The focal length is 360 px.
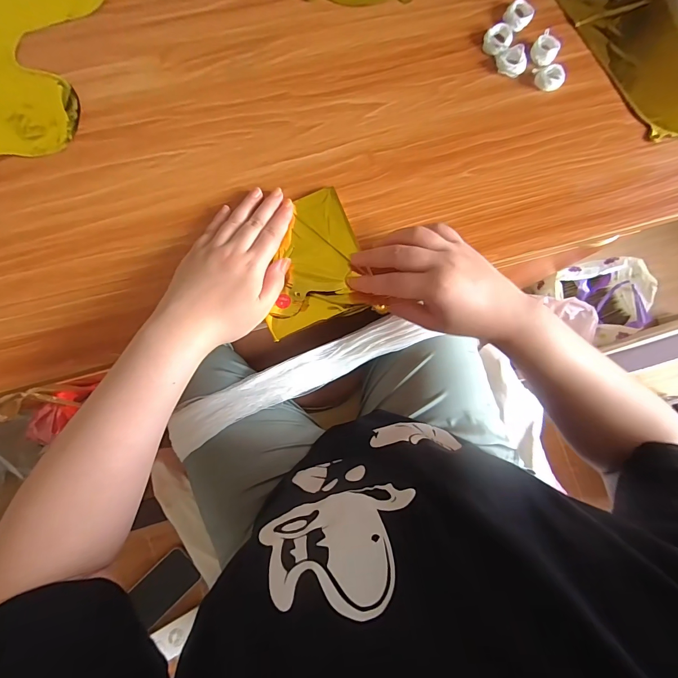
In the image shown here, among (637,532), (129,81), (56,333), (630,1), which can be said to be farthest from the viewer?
(630,1)

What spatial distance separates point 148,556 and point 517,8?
0.93 m

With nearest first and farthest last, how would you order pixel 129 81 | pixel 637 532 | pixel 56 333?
pixel 637 532 → pixel 56 333 → pixel 129 81

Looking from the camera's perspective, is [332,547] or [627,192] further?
[627,192]

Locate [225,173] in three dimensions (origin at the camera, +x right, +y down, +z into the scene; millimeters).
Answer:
(-115, -168, 369)

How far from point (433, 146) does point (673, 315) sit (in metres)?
1.32

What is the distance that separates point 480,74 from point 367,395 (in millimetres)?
460

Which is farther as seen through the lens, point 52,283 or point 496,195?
point 496,195

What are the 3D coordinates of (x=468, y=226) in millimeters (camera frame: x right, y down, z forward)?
(134, -117, 375)

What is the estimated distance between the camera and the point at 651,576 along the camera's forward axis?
19.0 centimetres

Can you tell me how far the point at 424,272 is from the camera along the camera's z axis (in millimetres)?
307

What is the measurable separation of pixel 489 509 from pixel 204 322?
259mm

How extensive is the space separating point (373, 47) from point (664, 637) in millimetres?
519

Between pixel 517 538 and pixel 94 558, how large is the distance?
322mm

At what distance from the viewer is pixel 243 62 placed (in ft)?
1.25

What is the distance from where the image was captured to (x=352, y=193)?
14.69 inches

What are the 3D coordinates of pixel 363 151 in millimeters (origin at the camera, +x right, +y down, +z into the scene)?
(26, -196, 380)

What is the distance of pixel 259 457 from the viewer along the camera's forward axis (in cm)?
54.3

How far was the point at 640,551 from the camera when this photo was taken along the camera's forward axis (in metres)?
0.21

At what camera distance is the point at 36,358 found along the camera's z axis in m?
0.33

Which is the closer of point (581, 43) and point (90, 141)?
point (90, 141)

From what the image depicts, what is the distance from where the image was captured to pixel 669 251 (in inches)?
47.33

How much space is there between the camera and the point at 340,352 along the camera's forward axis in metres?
0.58
